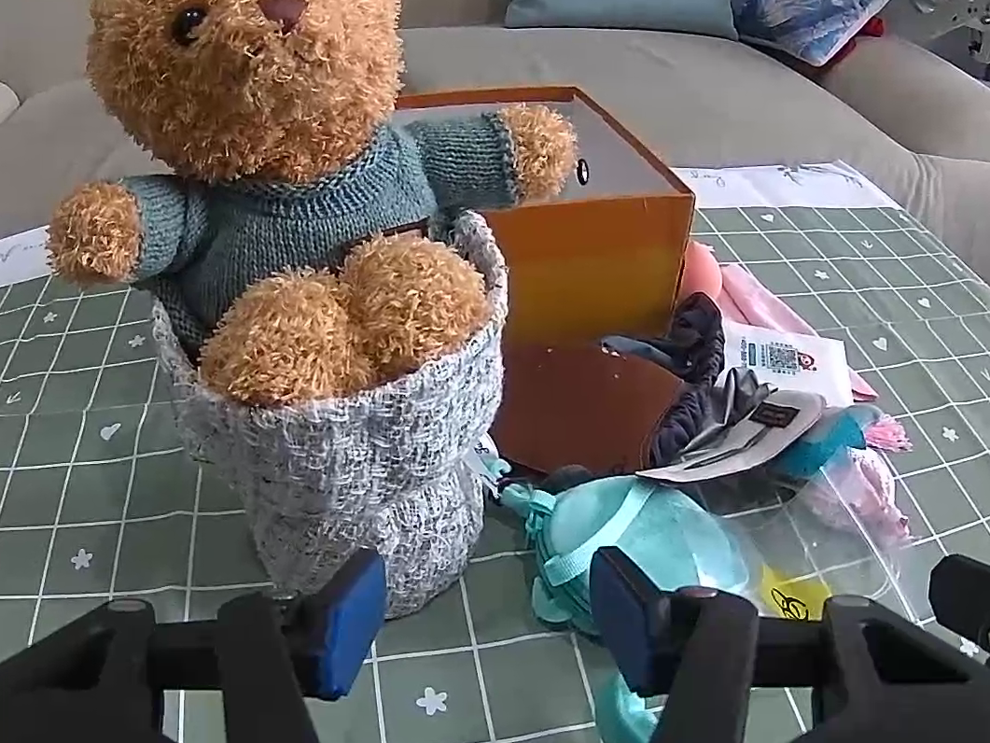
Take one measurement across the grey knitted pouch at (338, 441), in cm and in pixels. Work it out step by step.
Actual size: about 10.4 cm
Edges: (222, 476), (500, 395)
Apparent size = sqrt((500 - 222)^2 + (476 - 395)^2) = 290 px
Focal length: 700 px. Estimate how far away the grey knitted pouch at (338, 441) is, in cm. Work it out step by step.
Distance = focal length * actual size / apparent size = 700 * 10.4 / 290 = 25.1 cm
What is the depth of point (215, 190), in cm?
22.6
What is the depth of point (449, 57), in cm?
91.8
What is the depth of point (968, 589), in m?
0.126
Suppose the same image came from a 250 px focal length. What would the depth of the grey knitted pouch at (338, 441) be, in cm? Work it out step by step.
Distance = focal length * actual size / apparent size = 250 * 10.4 / 290 = 9.0 cm
